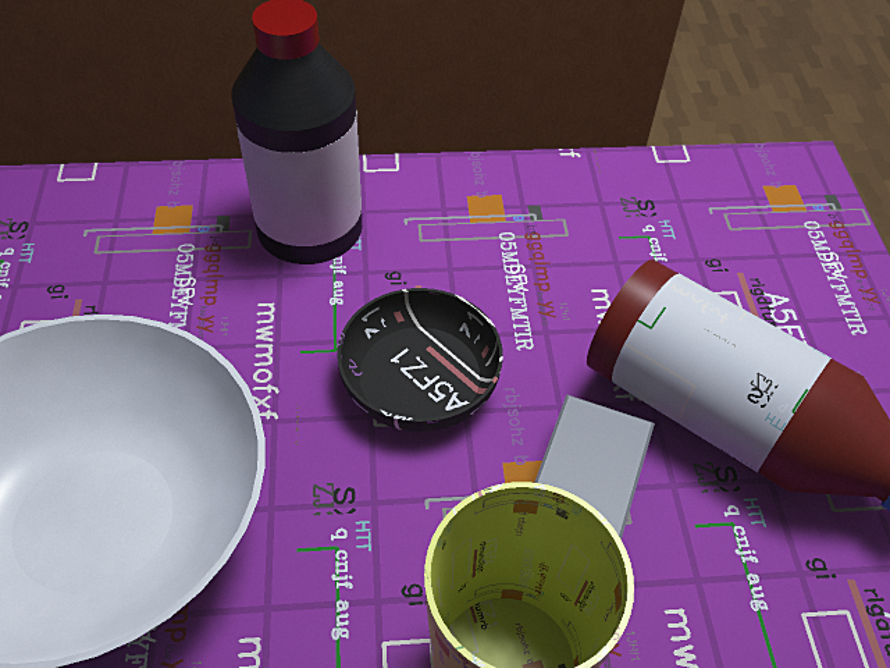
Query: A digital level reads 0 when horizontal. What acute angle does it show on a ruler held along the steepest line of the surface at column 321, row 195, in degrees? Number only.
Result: 90
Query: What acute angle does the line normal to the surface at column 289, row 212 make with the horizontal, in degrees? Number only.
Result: 0
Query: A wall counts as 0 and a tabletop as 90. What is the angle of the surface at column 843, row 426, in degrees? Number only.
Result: 51
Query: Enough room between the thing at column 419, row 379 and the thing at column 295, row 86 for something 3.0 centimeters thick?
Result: Yes
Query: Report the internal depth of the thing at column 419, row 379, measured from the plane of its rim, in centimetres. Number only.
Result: 2.0
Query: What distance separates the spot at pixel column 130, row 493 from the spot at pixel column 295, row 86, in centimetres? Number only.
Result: 20.6
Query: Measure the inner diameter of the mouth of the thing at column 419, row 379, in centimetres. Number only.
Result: 7.9
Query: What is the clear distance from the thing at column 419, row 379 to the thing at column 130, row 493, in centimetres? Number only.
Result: 5.2
